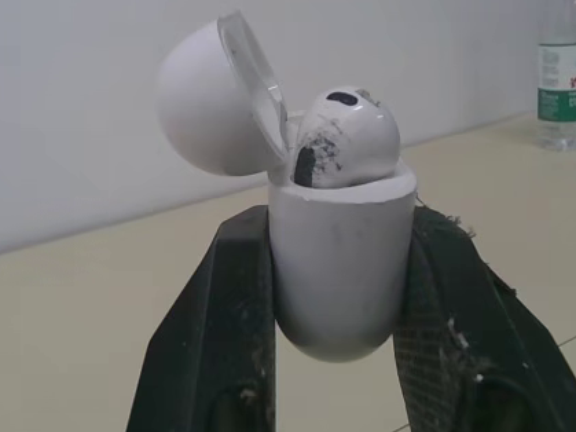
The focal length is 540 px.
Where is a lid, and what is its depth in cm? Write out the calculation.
Position in the image: (222, 113)
Endpoints: (187, 39), (254, 173)
Span in pixels = sqrt((254 - 187)^2 + (173 - 39)^2) = 150 px
Actual span ≈ 1.9 cm
Distance = focal length * actual span / span in pixels = 540 * 1.9 / 150 = 6.8 cm
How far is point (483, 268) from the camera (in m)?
0.07
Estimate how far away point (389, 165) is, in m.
0.07
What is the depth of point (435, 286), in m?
0.07
